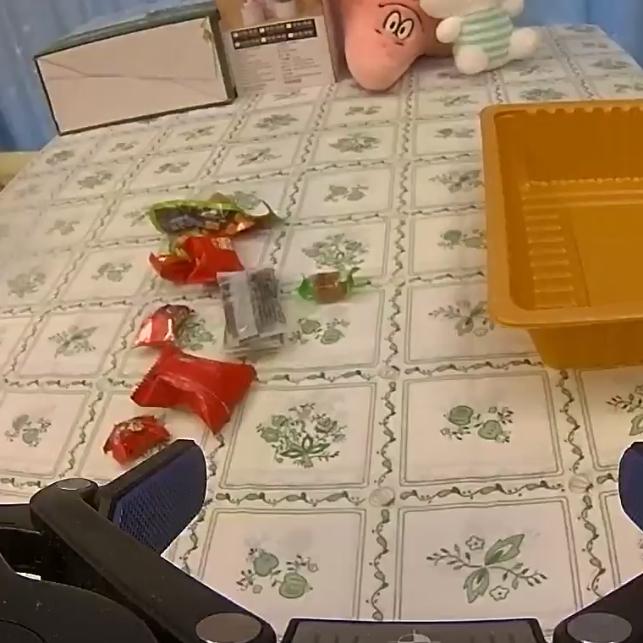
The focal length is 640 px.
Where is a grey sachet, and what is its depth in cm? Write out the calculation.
Position in the image: (250, 307)
Edge pixels: (224, 313), (283, 307)
Span in pixels = √((283 − 224)² + (313 − 307)²) = 59 px
True span ≈ 4.0 cm
Depth = focal length × true span ÷ span in pixels = 640 × 4.0 ÷ 59 = 43.4 cm
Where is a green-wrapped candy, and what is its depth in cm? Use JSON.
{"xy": [332, 288], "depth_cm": 43.8}
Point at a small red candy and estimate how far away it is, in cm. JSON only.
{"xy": [136, 436], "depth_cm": 34.7}
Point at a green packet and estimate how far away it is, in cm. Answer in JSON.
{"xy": [212, 218], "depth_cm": 51.5}
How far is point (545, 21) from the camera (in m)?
0.894
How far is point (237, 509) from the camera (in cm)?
31.8
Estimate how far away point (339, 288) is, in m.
0.439
